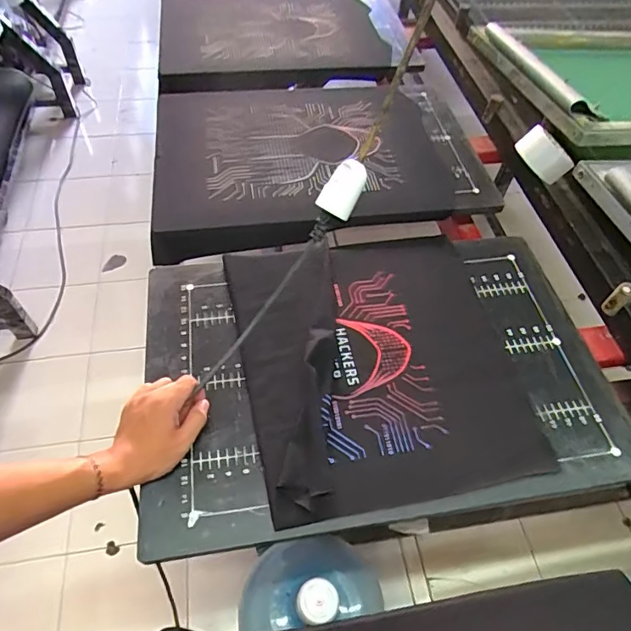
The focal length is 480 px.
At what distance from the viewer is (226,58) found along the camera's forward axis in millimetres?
1135

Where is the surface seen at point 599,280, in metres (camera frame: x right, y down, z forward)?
(0.454, -0.056, 0.764)

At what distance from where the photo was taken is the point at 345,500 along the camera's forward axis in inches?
20.95

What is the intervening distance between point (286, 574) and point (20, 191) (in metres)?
2.443

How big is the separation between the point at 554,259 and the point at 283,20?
4.677ft

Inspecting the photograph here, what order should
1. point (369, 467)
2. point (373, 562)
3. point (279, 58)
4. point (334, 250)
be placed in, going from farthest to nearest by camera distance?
point (373, 562) → point (279, 58) → point (334, 250) → point (369, 467)

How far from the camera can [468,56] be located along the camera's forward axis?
1105mm

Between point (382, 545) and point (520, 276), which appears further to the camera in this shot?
point (382, 545)

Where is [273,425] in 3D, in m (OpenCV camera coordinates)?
(-0.050, 0.131, 0.570)

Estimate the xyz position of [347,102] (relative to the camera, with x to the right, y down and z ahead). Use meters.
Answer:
(0.067, -0.452, 1.012)

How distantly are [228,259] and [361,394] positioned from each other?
289 millimetres

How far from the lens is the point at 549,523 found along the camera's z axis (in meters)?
1.517

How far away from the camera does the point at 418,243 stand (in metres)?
0.767

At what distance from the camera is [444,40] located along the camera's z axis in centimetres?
115.1

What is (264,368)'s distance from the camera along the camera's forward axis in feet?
2.035

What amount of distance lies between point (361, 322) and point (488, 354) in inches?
7.14

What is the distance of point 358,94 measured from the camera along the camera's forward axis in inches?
40.29

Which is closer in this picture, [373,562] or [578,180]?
[578,180]

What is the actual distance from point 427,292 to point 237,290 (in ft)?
0.933

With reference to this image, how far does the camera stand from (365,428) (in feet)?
1.915

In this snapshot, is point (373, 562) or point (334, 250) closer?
point (334, 250)

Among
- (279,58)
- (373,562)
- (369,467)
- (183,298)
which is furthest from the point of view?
(373,562)

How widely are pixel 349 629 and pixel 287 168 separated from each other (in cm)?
70.9
